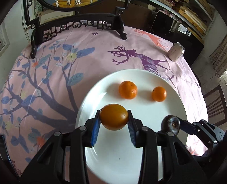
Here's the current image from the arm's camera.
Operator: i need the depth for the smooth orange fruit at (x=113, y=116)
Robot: Around 0.097 m.
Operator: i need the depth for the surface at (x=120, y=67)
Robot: Around 0.225 m.
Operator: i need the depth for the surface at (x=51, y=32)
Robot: Around 0.216 m.
